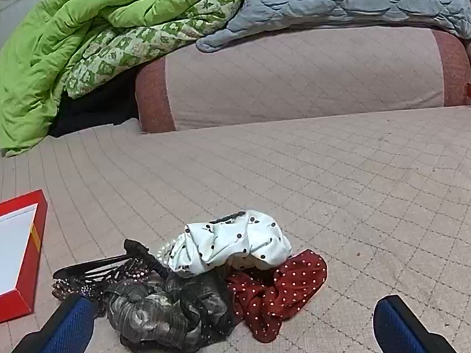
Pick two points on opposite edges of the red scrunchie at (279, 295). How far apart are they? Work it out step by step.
True span ≈ 6.8 cm
Opposite edges: (236, 312), (322, 285)
Apparent span = √((322 − 236)² + (312 − 285)²) = 90 px
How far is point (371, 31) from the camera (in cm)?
63.7
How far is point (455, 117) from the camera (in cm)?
56.2
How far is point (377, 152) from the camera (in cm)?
48.5
